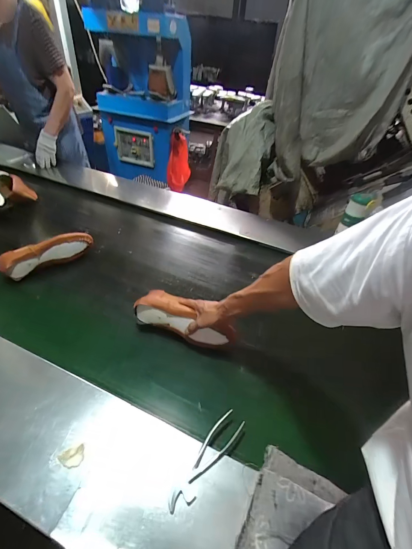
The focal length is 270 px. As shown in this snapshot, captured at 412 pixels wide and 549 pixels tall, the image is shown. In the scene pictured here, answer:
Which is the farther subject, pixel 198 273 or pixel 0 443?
pixel 198 273

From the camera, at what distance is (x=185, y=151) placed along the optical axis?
2.36m

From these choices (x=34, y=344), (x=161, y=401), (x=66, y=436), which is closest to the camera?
(x=66, y=436)

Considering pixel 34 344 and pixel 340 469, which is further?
pixel 34 344

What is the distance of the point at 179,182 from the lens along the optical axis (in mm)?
2308

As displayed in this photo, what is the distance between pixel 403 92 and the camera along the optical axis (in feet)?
3.80

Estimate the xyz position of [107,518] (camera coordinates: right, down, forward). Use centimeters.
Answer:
(-16.0, 39.9, 43.7)

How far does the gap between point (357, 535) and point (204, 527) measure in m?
0.24

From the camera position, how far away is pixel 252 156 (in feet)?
4.60

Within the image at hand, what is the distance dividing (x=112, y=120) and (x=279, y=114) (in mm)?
1585

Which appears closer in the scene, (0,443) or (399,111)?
(0,443)

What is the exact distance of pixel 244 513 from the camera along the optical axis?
455mm

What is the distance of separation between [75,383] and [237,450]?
37.9cm

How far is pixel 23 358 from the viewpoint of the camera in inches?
25.07

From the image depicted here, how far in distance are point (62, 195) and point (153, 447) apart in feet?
3.92

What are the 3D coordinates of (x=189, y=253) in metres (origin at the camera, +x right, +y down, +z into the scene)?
(-0.065, -0.083, 1.043)

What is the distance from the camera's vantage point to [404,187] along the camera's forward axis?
1.11 m

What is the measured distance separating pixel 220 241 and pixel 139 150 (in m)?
1.54

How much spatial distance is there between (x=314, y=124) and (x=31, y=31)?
124.0 centimetres

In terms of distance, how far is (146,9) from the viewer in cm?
172.5

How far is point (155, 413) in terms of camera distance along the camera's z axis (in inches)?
23.30

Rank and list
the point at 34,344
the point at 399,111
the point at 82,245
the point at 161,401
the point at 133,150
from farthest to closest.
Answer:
the point at 133,150 → the point at 399,111 → the point at 82,245 → the point at 34,344 → the point at 161,401

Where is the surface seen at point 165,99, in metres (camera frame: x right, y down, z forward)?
(-0.320, -1.377, 2.106)
